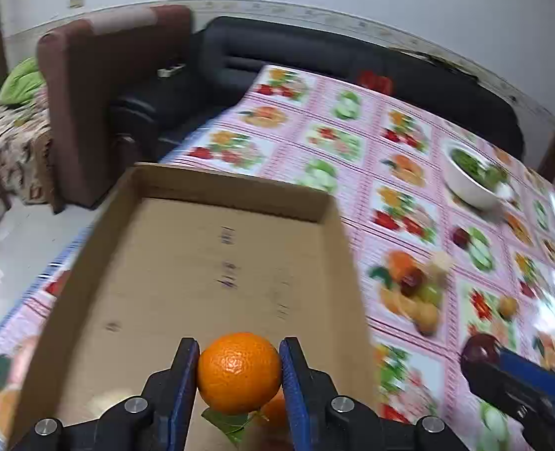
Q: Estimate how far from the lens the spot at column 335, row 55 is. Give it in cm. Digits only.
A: 134.6
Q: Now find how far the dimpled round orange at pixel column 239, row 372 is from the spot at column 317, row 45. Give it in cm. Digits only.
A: 160.1
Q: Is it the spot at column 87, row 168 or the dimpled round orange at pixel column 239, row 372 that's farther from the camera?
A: spot at column 87, row 168
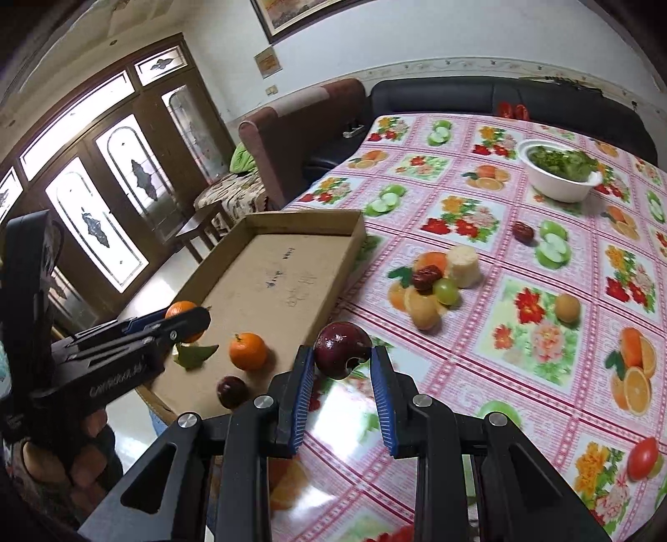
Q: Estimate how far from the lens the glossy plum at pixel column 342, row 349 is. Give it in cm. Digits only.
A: 11.5
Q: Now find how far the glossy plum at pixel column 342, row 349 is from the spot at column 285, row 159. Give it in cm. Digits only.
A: 142.3
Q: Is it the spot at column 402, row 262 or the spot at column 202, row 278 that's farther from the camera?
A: spot at column 202, row 278
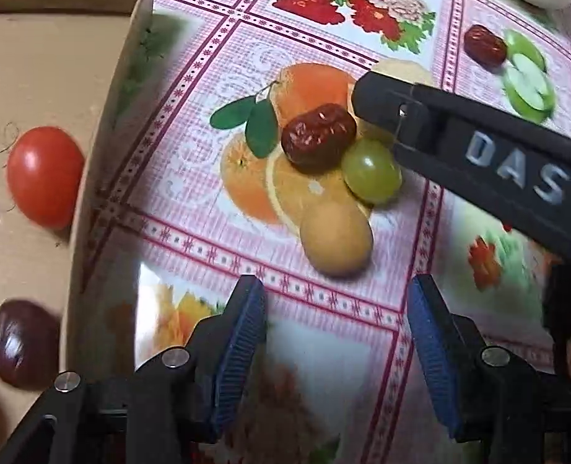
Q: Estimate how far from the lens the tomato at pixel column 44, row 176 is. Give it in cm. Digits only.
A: 10.4
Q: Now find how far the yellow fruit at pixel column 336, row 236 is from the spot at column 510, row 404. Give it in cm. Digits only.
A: 8.0
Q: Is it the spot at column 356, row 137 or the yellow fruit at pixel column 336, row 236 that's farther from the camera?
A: spot at column 356, row 137
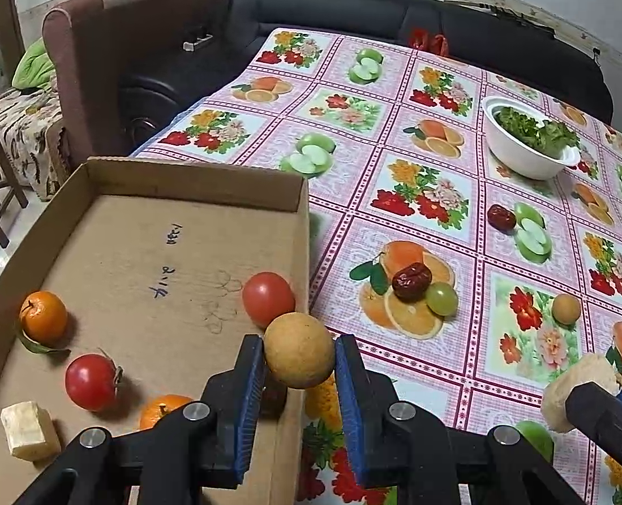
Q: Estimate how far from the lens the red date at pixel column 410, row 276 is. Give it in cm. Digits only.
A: 24.1
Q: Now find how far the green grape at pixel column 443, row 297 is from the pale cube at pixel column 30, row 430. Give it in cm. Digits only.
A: 27.2
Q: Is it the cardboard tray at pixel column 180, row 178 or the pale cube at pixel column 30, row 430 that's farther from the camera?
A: cardboard tray
